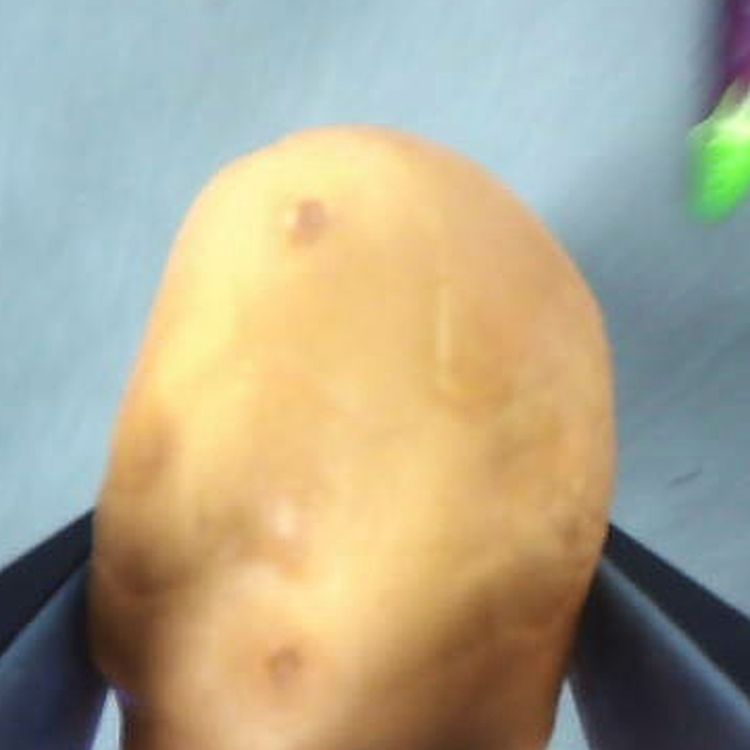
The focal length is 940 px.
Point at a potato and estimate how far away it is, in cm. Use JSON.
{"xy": [351, 517], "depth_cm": 8.0}
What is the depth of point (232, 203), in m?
0.10
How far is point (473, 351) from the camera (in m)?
0.09
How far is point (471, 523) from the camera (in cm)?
8.4
